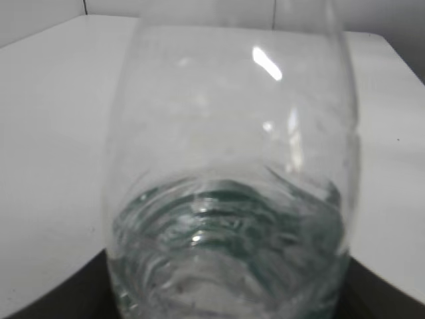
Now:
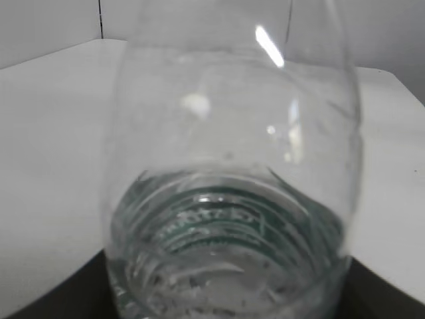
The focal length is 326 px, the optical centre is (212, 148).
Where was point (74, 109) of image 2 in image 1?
[62, 93]
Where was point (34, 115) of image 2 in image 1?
[21, 101]
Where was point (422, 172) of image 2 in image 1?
[407, 141]
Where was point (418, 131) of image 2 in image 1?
[406, 98]
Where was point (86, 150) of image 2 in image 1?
[76, 135]
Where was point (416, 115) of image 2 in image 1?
[405, 82]
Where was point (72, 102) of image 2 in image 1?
[59, 85]
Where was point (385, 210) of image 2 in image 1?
[369, 180]
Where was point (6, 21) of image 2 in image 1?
out of view
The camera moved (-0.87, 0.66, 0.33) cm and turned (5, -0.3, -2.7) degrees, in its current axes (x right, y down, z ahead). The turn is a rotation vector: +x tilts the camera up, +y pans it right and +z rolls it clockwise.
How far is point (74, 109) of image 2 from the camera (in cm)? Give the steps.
Same point in image 1: (62, 93)
Lens distortion: small
Corrected for the turn = (62, 93) rotated by (-5, 0.3, 2.7) degrees = (68, 115)
Parallax in x = 68 - 74 = -6 px, too small to triangulate
Depth by eye: about 37.0 cm
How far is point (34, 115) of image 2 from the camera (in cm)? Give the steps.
Same point in image 1: (21, 101)
Lens distortion: small
Corrected for the turn = (21, 101) rotated by (-5, 0.3, 2.7) degrees = (27, 121)
Parallax in x = 27 - 34 = -7 px, too small to triangulate
Depth by eye: about 35.0 cm
